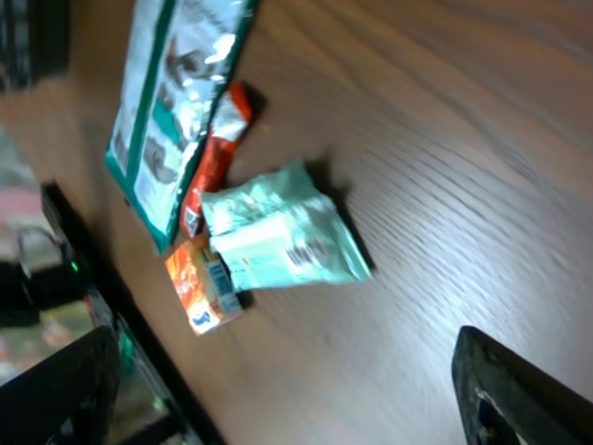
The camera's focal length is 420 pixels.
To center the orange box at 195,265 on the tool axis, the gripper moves 7.1 centimetres left and 11.1 centimetres down.
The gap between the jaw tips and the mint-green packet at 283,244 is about 16.0 centimetres.
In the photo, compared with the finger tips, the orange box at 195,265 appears higher.
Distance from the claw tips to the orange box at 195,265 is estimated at 25.6 centimetres.
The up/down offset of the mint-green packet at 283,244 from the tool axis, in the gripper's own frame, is 5.3 centimetres down.
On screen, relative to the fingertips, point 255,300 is higher.
